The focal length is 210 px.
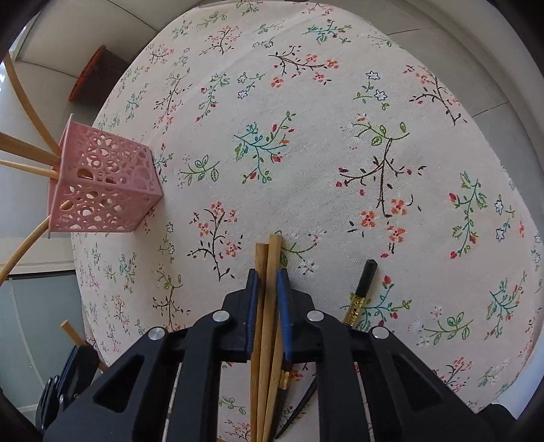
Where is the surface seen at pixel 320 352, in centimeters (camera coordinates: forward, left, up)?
(6.5, -1.9, -4.7)

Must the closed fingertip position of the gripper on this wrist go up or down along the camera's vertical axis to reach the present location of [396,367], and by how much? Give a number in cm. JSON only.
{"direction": "down", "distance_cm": 1.6}

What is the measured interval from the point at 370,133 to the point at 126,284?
28.4cm

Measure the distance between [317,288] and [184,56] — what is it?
11.19 inches

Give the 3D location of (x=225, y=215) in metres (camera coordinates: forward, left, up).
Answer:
(0.149, 0.030, 0.007)

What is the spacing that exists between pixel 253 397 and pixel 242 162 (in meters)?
0.183

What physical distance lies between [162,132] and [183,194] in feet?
0.269

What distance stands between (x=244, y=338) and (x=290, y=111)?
138mm

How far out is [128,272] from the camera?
201 mm

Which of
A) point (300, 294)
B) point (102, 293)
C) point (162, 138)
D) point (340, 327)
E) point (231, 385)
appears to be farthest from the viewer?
point (102, 293)

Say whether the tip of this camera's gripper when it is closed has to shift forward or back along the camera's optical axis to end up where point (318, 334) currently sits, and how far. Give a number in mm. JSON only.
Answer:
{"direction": "back", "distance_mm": 58}

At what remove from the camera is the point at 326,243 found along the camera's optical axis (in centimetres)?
12.2

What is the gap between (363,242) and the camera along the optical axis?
11.3 cm

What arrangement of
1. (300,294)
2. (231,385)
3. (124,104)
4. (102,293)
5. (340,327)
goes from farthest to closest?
(102,293), (124,104), (231,385), (300,294), (340,327)

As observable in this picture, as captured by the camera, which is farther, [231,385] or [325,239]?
[231,385]

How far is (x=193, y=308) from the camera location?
16.0 centimetres

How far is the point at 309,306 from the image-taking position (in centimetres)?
8.9

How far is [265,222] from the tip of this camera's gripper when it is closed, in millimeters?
39

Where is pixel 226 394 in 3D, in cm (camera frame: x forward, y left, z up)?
(14.9, 4.0, -16.4)

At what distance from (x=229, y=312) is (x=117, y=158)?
15.9 cm

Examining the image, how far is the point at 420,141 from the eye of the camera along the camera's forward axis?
0.098 m

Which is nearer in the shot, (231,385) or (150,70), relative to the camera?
(231,385)

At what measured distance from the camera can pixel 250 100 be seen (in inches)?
5.66

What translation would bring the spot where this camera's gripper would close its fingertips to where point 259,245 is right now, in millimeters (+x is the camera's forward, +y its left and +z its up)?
(1, 7, 24)

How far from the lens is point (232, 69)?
0.500ft

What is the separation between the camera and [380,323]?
107 mm

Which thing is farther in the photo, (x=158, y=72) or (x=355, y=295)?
(x=158, y=72)
